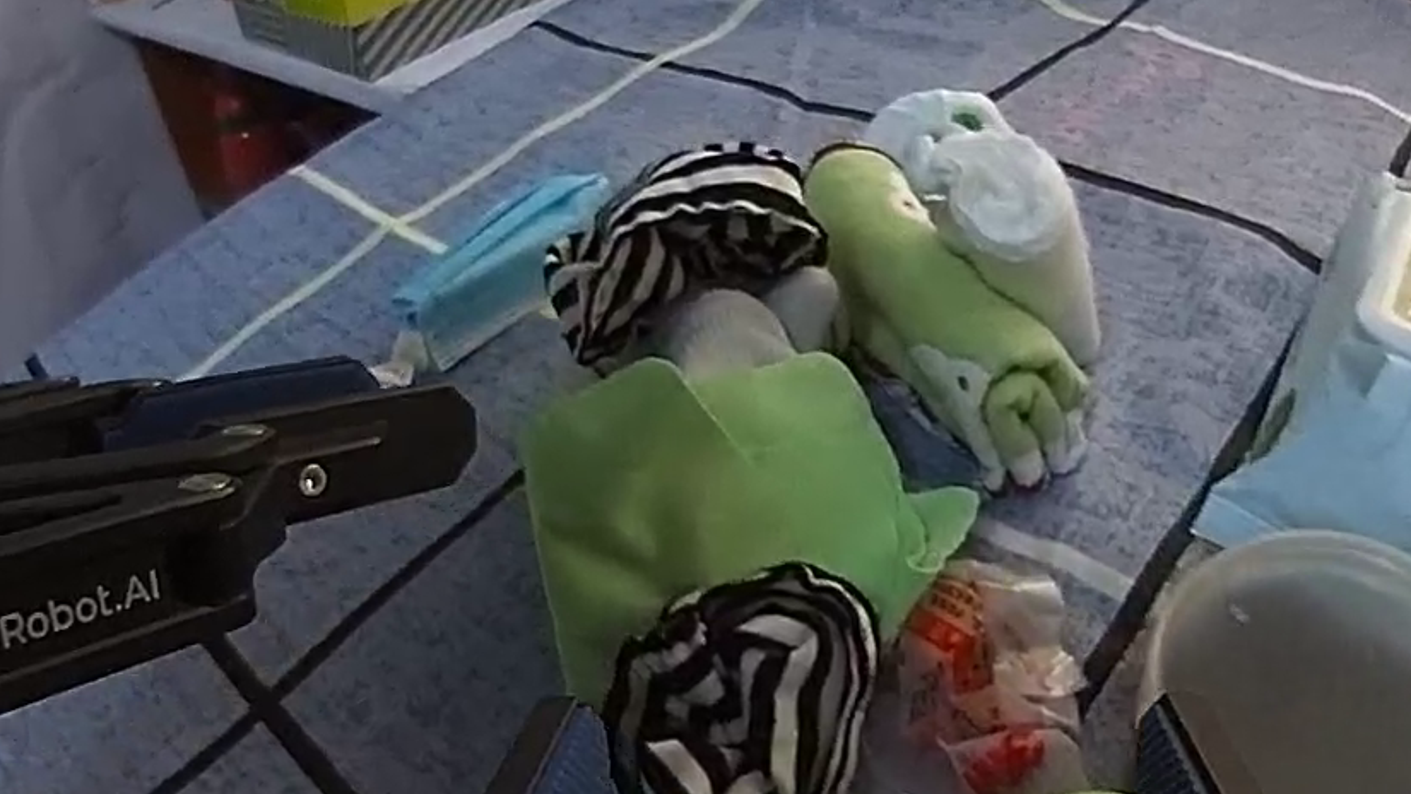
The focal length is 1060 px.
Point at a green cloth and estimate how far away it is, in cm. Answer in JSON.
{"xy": [662, 486], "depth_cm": 22.0}
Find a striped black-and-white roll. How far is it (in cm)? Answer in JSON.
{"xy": [739, 711], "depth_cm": 20.0}
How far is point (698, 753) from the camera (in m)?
0.20
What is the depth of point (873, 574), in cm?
21.7
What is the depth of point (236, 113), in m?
0.93
